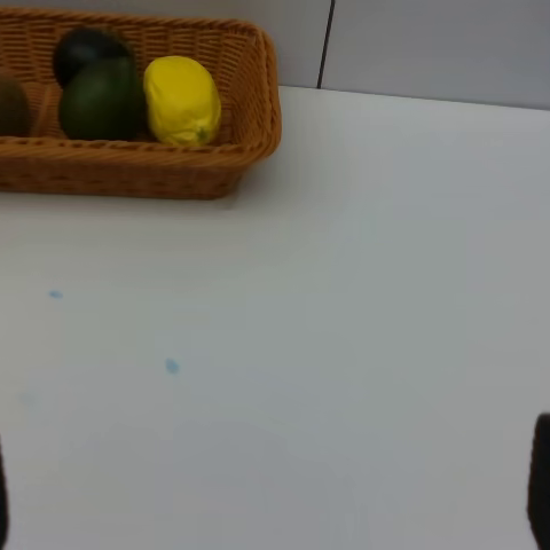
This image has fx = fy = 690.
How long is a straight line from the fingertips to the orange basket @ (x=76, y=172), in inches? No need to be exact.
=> 17
